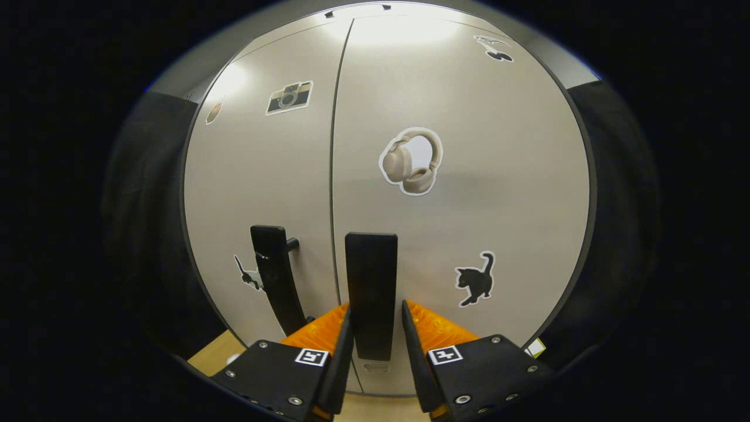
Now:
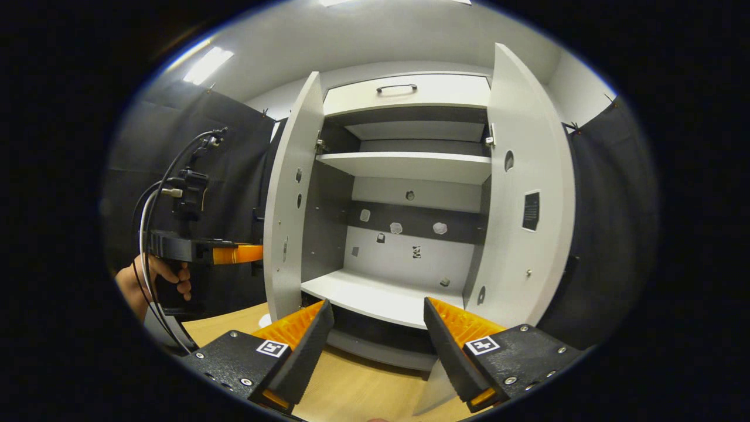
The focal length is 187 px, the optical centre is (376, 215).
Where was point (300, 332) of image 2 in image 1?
on the gripper
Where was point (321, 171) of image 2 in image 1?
hidden
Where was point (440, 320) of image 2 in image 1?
on the gripper
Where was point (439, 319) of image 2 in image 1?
on the gripper
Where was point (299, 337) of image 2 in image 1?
on the gripper
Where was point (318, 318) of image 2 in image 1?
on the gripper
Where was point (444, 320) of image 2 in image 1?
on the gripper
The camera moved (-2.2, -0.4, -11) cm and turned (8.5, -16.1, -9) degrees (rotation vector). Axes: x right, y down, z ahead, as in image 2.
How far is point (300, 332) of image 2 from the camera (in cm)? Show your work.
In image 1: it moves with the camera, so can't triangulate
Depth ≈ 8.8 cm
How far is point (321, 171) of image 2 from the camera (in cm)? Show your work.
In image 1: hidden, so can't triangulate
Depth ≈ 58.7 cm
